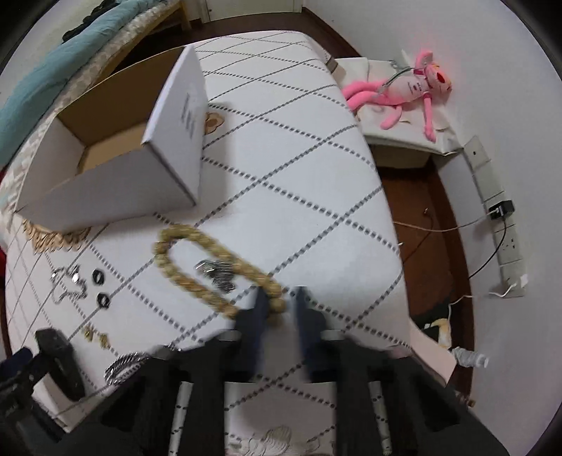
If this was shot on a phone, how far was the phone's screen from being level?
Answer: 18°.
